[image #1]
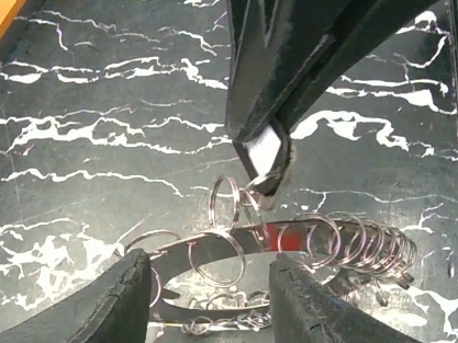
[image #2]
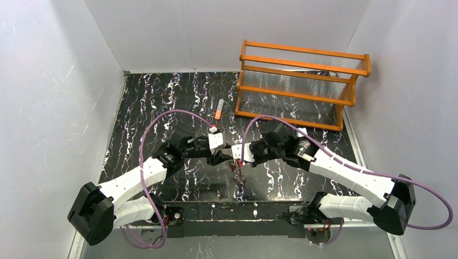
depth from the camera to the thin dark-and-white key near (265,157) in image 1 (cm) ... 14.5
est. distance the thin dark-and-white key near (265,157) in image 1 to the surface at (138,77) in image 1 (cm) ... 26.5
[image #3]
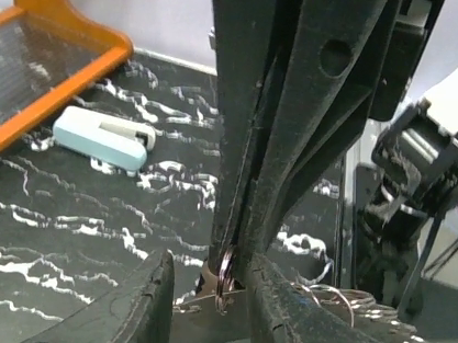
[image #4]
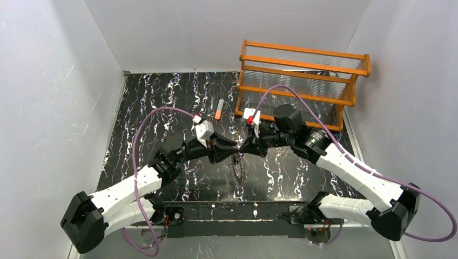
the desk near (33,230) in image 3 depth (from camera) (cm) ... 43.2
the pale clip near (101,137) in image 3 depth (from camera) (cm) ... 50.5
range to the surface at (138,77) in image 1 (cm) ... 38.6
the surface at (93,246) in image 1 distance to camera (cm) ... 32.0
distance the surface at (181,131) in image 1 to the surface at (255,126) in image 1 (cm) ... 21.6
